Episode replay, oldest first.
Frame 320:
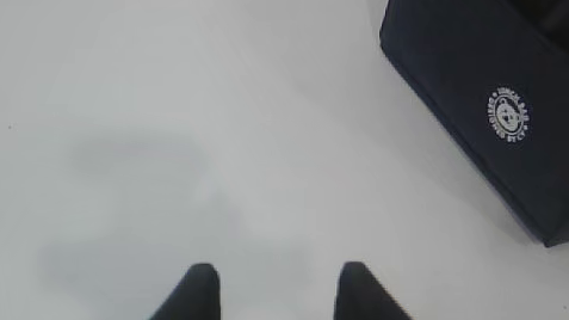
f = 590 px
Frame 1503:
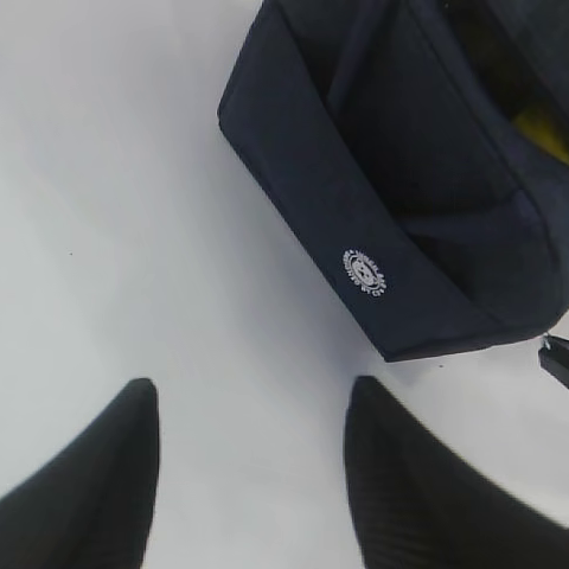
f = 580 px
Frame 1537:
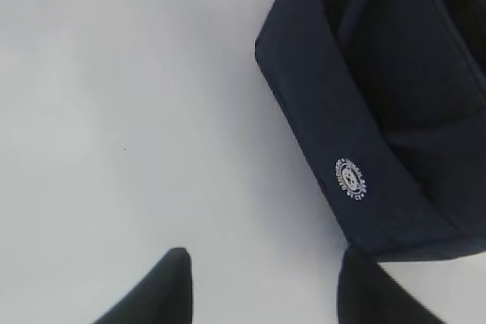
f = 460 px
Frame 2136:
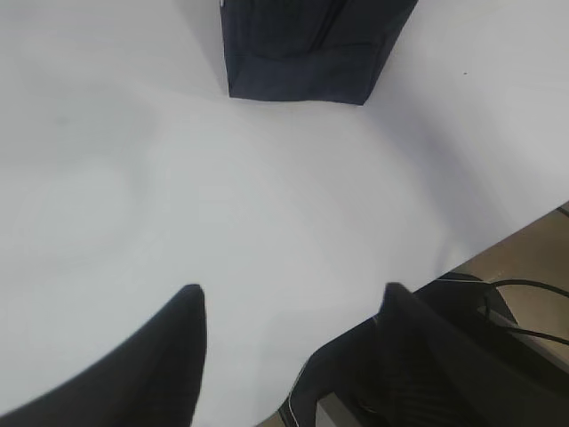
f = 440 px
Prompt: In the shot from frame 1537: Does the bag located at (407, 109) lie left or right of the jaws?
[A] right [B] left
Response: [A]

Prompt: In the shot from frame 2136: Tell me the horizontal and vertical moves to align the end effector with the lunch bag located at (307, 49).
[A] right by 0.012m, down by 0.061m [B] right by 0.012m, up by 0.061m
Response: [B]

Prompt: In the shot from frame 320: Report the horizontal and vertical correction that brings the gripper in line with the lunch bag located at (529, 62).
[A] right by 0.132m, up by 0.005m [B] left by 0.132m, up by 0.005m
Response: [A]

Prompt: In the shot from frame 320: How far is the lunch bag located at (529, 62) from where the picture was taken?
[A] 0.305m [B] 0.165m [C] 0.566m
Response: [A]

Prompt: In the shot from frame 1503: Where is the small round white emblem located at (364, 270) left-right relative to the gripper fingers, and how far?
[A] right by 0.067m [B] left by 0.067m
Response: [A]

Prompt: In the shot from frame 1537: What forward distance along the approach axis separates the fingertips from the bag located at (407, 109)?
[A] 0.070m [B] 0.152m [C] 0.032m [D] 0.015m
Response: [B]

